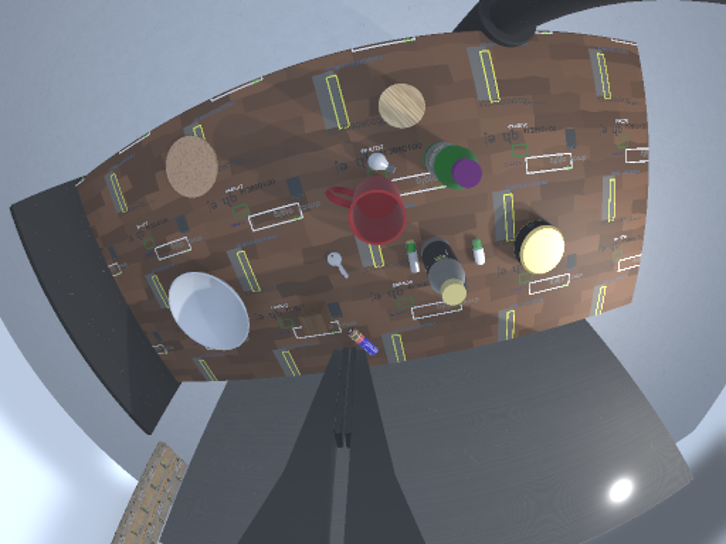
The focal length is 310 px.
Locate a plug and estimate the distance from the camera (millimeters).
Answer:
(478,251), 453 millimeters

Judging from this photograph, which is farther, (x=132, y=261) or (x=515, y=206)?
(x=132, y=261)

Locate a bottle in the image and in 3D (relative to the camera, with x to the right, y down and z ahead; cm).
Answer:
(447, 162), at (9.0, -11.7, 30.4)

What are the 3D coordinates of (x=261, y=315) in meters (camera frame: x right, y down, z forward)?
(-0.186, 0.080, 0.539)

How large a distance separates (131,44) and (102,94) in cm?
27.8

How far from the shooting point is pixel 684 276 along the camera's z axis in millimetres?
1196

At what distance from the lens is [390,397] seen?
2.357ft

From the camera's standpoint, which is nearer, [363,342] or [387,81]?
[387,81]

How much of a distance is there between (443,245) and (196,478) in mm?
784

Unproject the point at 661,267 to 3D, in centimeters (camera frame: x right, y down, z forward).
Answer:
(173.7, -2.9, 118.0)

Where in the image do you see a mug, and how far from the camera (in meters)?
(372, 208), 0.439 meters

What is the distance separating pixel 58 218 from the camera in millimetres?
381

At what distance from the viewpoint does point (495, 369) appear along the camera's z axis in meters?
0.704

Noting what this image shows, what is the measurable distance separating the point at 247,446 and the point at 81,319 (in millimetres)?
495

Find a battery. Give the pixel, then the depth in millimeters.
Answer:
[413,255], 459 millimeters

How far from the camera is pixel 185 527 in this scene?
17.19 inches

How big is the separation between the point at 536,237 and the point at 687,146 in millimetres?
1635

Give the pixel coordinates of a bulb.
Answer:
(380, 163)

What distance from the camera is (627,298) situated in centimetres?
49.5

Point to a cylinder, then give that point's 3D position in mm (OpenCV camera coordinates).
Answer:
[401,105], at (49, -210, 345)

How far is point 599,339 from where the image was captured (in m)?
0.657

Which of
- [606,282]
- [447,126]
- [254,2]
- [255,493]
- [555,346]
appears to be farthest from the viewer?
[254,2]

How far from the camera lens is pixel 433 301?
20.10 inches
